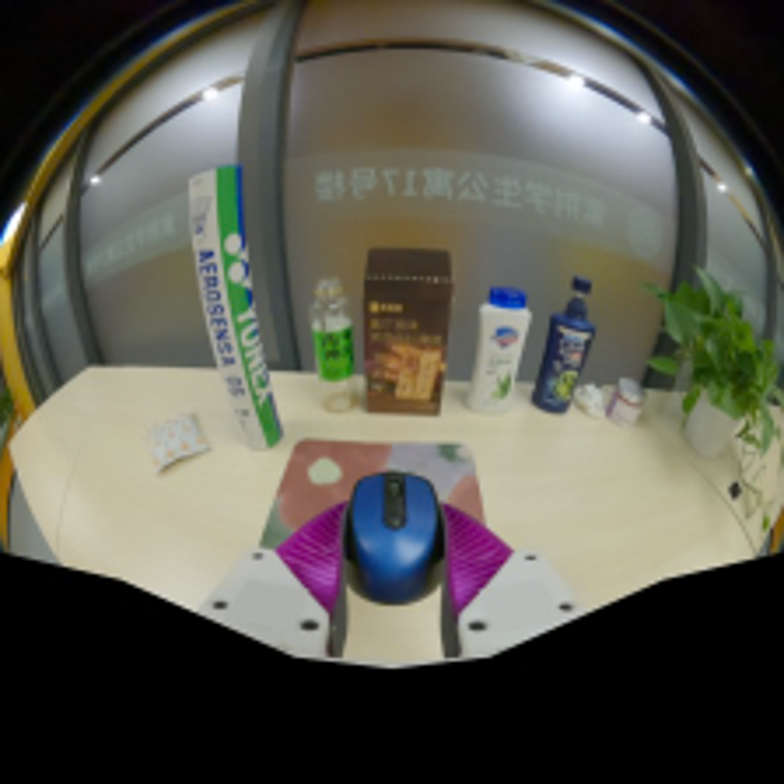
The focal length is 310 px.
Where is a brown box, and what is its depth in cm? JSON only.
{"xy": [407, 292], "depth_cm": 38.2}
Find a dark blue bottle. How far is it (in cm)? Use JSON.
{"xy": [568, 337], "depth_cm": 41.2}
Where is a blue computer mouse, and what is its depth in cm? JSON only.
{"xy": [393, 523], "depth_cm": 11.6}
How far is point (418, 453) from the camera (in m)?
0.419
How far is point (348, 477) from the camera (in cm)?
38.4
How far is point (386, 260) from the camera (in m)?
0.367
